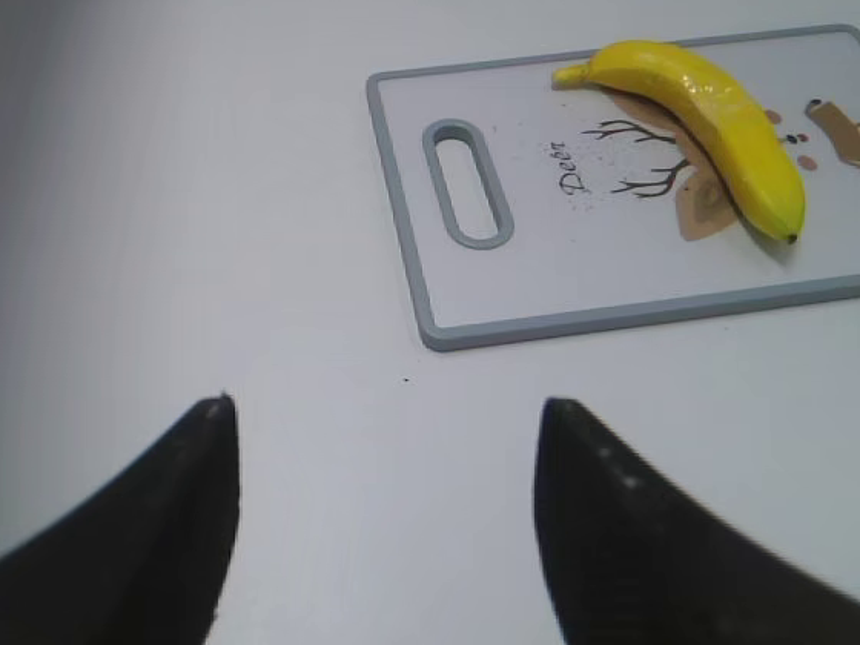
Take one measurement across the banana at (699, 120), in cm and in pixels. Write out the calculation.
True size ≈ 16.2 cm
Endpoints: (598, 50), (803, 193)
Size in pixels = √((803 - 598)² + (193 - 50)²) = 250 px
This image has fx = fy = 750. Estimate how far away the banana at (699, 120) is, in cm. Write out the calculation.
Distance from the camera = focal length × true size / size in pixels = 750 × 16.2 / 250 = 48.6 cm
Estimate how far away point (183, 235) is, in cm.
44.7
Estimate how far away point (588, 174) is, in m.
0.464
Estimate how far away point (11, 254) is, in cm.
43.9
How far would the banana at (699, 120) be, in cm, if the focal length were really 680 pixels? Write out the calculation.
Distance from the camera = focal length × true size / size in pixels = 680 × 16.2 / 250 = 44.1 cm
